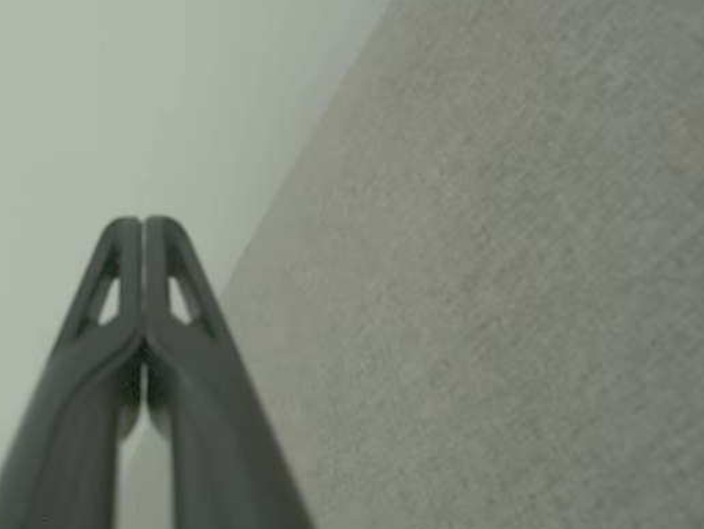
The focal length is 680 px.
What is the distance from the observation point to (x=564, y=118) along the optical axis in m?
0.250

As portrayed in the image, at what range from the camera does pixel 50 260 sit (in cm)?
72.9

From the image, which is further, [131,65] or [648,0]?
[131,65]

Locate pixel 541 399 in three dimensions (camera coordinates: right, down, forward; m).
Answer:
(0.054, 0.040, 0.233)

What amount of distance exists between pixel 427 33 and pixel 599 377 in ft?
0.647

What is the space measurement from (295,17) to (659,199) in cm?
44.3

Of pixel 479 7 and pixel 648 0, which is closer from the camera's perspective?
pixel 648 0

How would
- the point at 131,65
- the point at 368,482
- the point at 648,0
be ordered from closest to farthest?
the point at 648,0 < the point at 368,482 < the point at 131,65

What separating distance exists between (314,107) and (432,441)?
44.2 cm

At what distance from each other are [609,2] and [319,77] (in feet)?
1.353

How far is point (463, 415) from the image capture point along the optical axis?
10.23 inches

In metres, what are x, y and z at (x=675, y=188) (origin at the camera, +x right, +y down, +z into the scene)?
(0.083, -0.021, 0.209)

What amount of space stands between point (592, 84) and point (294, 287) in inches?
8.51

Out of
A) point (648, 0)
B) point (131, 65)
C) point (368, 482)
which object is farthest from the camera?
point (131, 65)

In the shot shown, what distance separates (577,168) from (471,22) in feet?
0.350

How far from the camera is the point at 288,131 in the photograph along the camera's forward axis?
66.6 centimetres

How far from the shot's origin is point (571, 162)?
243 mm

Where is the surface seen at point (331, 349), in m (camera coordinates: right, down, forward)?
(-0.011, 0.042, 0.353)

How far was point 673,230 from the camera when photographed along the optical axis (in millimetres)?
208

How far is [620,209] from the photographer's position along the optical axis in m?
0.223

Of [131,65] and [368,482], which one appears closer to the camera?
[368,482]

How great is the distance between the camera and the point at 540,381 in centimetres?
23.5

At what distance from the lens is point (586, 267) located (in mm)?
229
